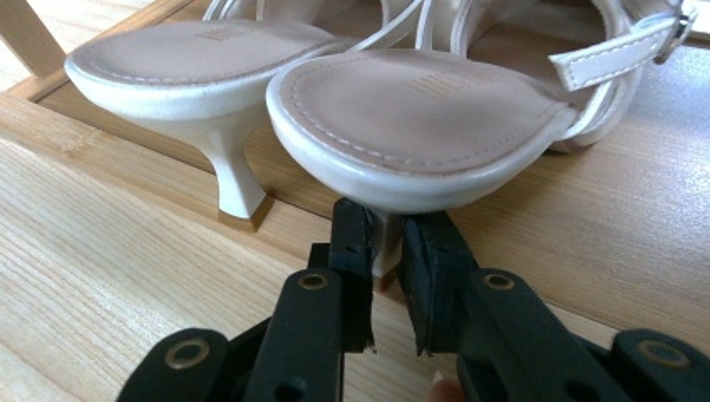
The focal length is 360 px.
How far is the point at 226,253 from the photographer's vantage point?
0.450ft

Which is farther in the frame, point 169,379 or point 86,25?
point 86,25

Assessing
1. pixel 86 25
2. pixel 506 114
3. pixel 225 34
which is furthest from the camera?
pixel 86 25

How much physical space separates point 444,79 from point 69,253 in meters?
0.153

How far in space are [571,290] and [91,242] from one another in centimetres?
17.9

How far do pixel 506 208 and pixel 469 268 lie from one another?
0.073 m

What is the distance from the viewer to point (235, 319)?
4.79 inches

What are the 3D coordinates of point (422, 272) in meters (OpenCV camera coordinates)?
(0.015, 0.015, 0.079)

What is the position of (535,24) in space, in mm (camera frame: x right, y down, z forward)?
(108, -106, 214)

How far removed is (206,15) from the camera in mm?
129

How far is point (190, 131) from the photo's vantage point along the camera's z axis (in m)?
0.086

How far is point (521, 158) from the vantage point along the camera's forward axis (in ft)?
0.208

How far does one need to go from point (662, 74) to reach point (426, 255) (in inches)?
7.42

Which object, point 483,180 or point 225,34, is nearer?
point 483,180

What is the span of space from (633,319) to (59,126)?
0.250 m

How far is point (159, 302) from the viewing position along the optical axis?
0.127m

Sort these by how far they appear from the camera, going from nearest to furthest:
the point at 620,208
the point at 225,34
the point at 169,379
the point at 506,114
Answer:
1. the point at 169,379
2. the point at 506,114
3. the point at 225,34
4. the point at 620,208

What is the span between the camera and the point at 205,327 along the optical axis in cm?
12.0

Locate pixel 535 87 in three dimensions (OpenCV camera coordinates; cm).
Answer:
(4.0, -2.5, 8.1)

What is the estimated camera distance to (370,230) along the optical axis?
0.090 metres

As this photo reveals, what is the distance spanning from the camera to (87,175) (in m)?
0.167

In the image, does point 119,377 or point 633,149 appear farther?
point 633,149

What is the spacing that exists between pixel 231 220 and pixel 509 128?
4.02 inches
